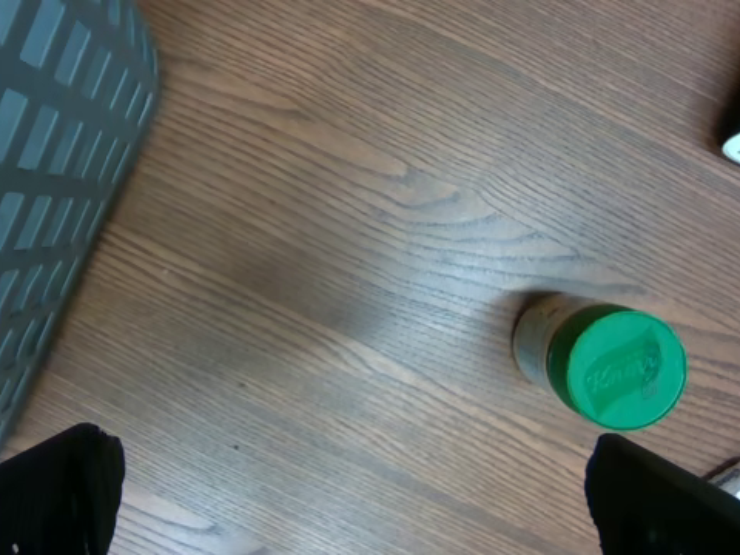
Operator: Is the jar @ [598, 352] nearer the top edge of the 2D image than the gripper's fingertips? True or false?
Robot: True.
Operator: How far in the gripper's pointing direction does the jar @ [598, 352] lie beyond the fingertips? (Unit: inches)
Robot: 5.8 inches from the fingertips.
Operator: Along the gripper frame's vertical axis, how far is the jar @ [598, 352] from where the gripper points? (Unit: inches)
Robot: It's 3.1 inches down.
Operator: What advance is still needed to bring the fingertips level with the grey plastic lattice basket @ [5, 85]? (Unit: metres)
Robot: Still 0.106 metres.
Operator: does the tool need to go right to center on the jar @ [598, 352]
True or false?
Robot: True.
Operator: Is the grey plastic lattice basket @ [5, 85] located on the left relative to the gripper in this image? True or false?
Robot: True.
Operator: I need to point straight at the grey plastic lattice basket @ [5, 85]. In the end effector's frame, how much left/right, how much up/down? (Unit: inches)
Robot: It's 4.5 inches left and 2.3 inches up.
